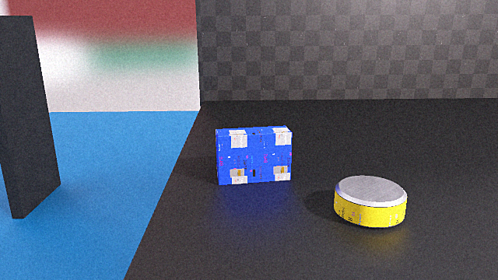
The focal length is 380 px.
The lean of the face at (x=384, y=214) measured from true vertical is 0°.
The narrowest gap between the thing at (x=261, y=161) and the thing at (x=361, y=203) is 92 millimetres.
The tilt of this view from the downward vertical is 72°.
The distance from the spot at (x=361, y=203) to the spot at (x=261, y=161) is 171 millimetres.
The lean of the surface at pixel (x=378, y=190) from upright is 90°.
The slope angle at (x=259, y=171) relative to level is 90°.
